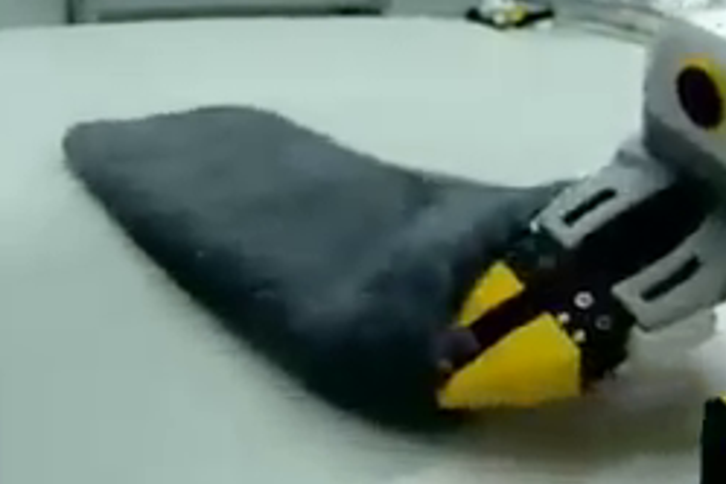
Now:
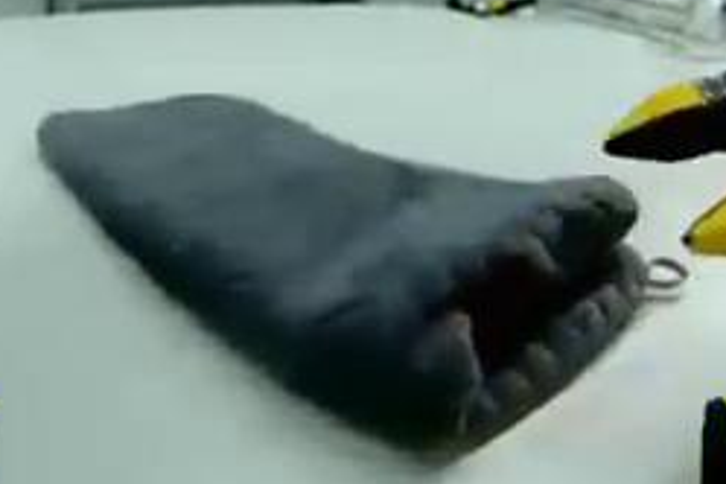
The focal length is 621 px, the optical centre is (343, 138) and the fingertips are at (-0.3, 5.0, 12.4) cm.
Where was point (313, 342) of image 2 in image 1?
[333, 346]
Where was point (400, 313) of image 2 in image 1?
[417, 318]
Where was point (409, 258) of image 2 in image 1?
[424, 264]
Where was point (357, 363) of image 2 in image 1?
[373, 365]
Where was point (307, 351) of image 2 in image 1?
[327, 354]
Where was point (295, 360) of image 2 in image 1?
[315, 362]
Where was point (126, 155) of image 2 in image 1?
[153, 165]
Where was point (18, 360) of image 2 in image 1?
[36, 363]
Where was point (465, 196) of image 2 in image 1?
[478, 204]
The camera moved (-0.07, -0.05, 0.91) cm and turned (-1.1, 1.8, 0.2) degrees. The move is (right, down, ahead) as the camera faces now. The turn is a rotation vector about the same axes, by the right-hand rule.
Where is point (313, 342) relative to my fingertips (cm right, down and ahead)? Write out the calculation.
Match in image 1: (333, 346)
Lens distortion: too large to triangulate
Depth by eye ≈ 20.5 cm
Right of the camera ≈ -1.0 cm
Down from the camera ≈ 7.0 cm
From the fingertips = (right, down, depth) - fingertips = (-1.0, 7.0, 20.5) - (-0.3, 5.0, 12.4) = (-0.7, 2.0, 8.1) cm
Is that point where the fingertips would close? no
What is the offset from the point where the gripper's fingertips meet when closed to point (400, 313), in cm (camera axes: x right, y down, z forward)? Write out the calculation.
Match in image 1: (417, 318)
Lens distortion: too large to triangulate
Depth by eye ≈ 19.3 cm
Right of the camera ≈ 1.9 cm
Down from the camera ≈ 5.6 cm
From the fingertips = (right, down, depth) - fingertips = (1.9, 5.6, 19.3) - (-0.3, 5.0, 12.4) = (2.2, 0.6, 6.9) cm
Is that point where the fingertips would close? no
